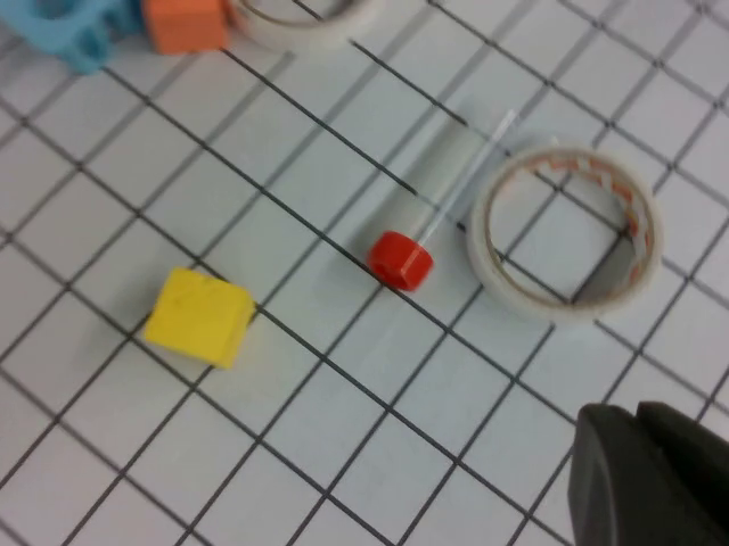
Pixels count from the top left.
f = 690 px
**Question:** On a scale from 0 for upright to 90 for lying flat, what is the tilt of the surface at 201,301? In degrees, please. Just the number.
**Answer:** 89

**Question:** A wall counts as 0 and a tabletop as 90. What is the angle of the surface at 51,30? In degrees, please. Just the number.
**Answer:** 86

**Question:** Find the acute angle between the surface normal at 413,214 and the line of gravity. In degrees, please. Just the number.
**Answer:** 1

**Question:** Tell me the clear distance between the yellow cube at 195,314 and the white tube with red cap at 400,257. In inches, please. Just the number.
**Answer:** 2.3

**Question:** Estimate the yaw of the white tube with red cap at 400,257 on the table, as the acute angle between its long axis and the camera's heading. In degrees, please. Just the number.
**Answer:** 25

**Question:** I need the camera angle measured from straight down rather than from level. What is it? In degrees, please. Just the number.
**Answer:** 17

